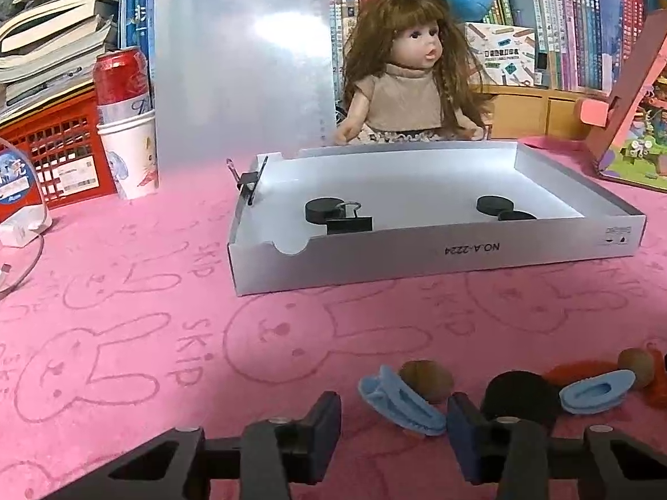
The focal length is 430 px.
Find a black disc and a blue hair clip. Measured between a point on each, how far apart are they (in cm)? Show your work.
Black disc: pixel (489, 205), depth ≈ 36.5 cm
Blue hair clip: pixel (384, 393), depth ≈ 17.2 cm
Gap across the image ≈ 14.9 cm
Depth gap = 36.5 - 17.2 = 19.3 cm
Total distance = sqrt(gap across the image^2 + depth gap^2) = sqrt(14.9^2 + 19.3^2) = 24.4 cm
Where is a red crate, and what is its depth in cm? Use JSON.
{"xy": [54, 136], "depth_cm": 40.0}
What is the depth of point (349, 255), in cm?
25.1
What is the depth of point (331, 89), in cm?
46.4
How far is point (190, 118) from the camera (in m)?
0.437
